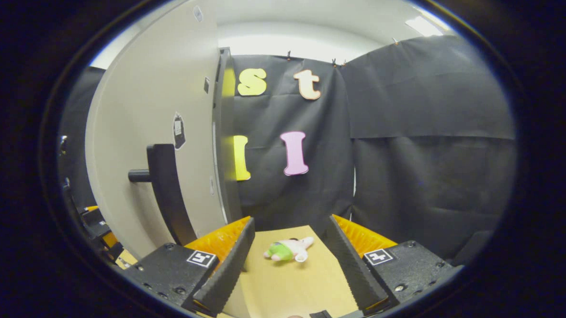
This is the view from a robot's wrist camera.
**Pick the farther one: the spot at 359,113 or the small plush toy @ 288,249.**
the spot at 359,113

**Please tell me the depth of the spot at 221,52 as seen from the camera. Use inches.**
It's 14.3in away.

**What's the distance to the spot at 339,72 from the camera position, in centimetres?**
Maybe 100.5cm.

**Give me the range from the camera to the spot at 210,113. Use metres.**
Looks like 0.363m.

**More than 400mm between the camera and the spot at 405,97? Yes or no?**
yes

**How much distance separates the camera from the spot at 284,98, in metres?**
0.977m.

